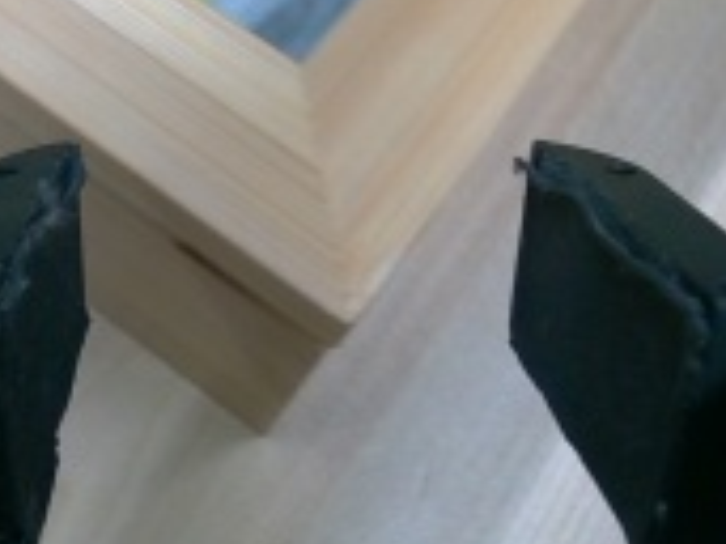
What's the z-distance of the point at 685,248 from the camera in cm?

about 8.8 centimeters

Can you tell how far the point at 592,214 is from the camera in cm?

about 9.7 centimeters

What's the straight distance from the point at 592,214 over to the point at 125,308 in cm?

about 9.8 centimeters

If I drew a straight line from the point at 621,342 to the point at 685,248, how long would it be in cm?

about 1.1 centimeters

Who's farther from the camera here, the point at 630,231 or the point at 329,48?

the point at 329,48

